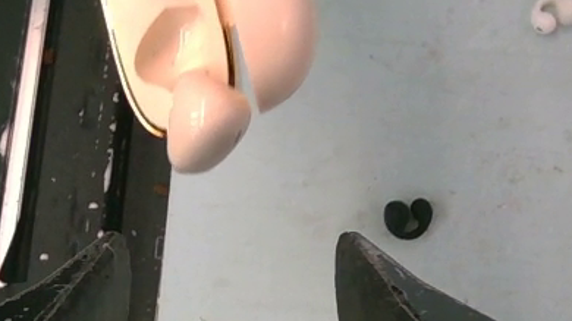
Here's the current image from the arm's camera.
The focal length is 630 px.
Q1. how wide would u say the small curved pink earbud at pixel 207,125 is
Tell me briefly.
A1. About 0.014m.

